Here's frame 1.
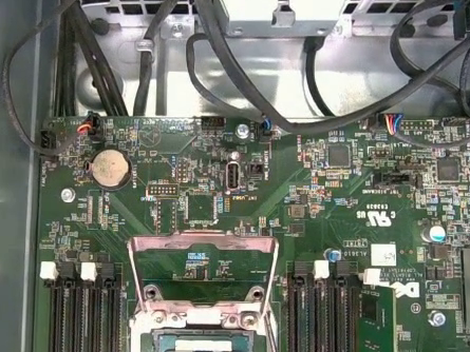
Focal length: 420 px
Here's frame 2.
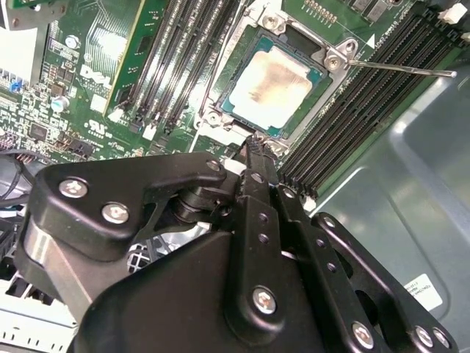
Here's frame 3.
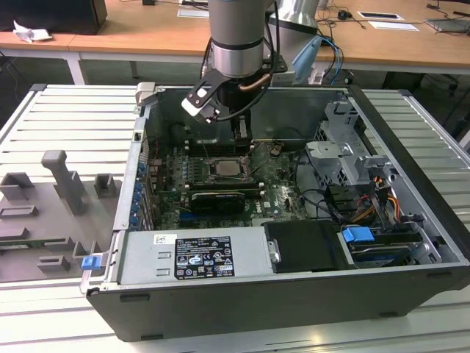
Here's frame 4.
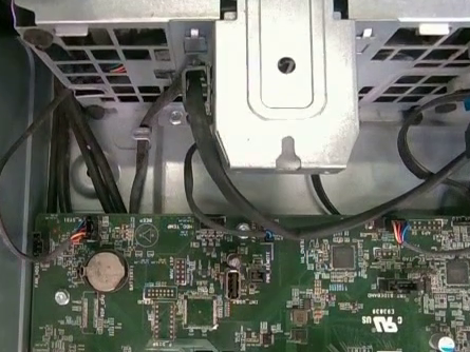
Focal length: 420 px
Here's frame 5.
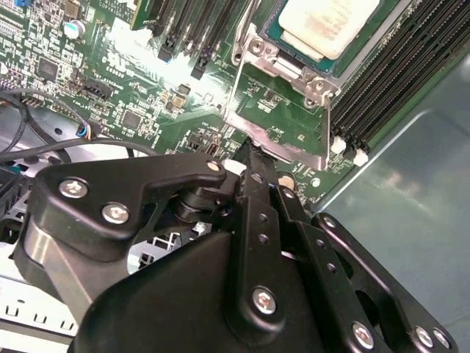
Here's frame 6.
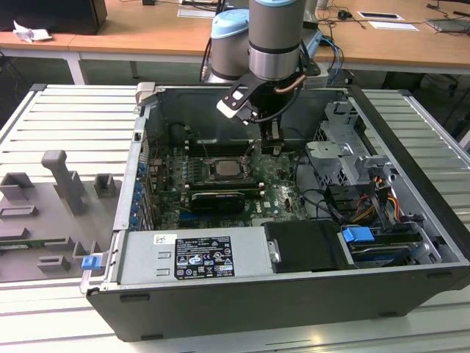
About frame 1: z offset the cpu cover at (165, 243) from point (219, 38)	42 mm.
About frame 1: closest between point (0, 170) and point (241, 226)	Point (0, 170).
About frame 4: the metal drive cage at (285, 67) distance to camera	152 mm.
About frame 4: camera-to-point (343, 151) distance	145 mm.
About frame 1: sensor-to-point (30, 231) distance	210 mm.
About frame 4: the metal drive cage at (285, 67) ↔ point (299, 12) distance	19 mm.
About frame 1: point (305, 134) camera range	224 mm.
